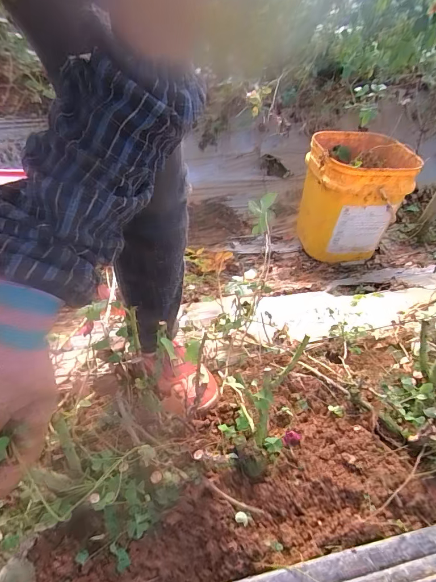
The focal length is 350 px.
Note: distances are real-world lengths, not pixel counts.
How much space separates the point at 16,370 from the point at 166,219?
213 millimetres

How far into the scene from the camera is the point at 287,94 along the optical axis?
1.298 metres

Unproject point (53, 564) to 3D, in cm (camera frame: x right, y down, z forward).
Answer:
(-17.2, 28.5, 36.7)

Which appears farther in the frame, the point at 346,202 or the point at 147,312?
the point at 346,202

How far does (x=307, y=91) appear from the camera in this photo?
1.331 metres

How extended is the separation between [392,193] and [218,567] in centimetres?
94.2

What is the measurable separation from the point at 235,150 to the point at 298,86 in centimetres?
32.1

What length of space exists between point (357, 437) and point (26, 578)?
404 mm

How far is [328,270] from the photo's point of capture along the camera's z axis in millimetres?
1142

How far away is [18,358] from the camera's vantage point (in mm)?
224

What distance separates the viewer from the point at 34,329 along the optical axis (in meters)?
0.232

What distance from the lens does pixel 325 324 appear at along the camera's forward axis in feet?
2.426

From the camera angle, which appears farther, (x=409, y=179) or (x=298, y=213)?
(x=298, y=213)

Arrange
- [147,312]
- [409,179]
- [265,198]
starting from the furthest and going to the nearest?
[409,179], [265,198], [147,312]

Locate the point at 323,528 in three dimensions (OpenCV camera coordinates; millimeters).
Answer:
(118, 265, 393)

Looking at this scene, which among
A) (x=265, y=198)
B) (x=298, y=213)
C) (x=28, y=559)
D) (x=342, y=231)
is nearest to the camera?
(x=28, y=559)

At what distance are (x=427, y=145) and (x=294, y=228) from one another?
0.690 m

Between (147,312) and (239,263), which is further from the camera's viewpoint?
(239,263)

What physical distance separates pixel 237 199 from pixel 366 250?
514 millimetres

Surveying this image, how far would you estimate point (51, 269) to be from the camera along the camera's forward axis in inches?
8.81

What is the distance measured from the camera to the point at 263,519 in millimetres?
401

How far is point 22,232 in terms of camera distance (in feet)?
0.740

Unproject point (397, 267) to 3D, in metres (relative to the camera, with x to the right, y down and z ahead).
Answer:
(0.590, -0.076, 1.161)
